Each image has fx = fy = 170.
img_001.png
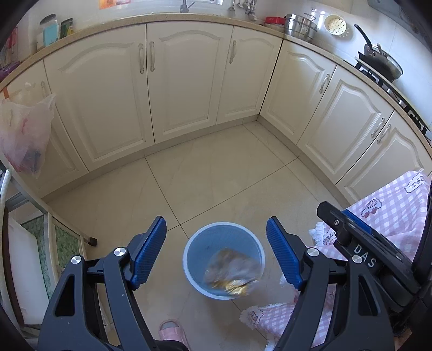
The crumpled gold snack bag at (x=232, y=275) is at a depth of 544 millimetres.
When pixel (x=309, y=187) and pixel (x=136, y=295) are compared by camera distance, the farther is pixel (x=309, y=187).
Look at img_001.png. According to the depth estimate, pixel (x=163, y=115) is 809 millimetres from the camera.
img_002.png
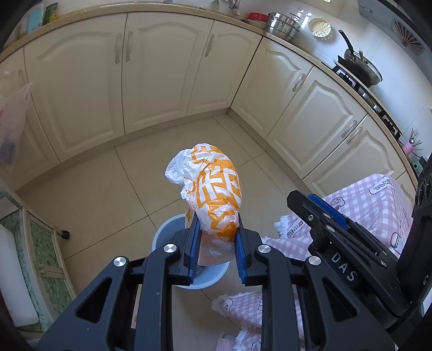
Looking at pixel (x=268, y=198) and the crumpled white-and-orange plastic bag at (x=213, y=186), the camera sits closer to the crumpled white-and-orange plastic bag at (x=213, y=186).
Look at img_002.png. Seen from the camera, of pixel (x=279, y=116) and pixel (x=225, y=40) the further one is pixel (x=279, y=116).
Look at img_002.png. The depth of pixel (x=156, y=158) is 913 millimetres.
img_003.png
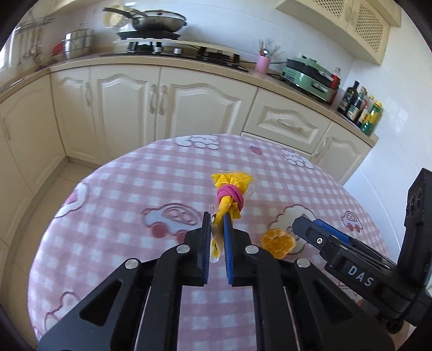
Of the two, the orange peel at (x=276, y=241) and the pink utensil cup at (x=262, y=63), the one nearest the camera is the orange peel.
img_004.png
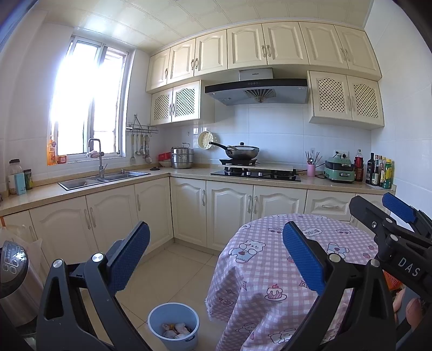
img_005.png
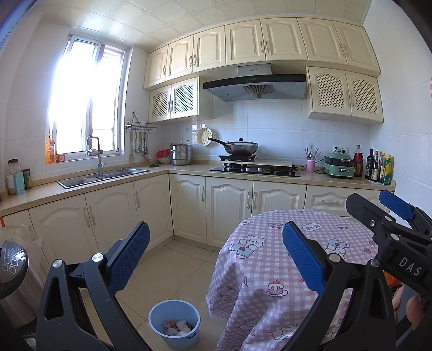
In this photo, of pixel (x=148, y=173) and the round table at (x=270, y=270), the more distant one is pixel (x=148, y=173).
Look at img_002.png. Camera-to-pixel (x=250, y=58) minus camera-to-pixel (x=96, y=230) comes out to 333 millimetres.
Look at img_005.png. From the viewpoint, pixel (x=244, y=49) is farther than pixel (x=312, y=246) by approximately 1119 millimetres.
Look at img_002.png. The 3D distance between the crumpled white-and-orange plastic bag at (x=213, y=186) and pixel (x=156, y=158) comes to 870 millimetres.
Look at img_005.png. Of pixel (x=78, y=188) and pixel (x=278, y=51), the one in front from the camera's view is pixel (x=78, y=188).
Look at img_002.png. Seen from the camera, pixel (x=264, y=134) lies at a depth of 1190 millimetres.
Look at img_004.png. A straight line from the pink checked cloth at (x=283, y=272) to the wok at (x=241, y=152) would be 1215 millimetres long.
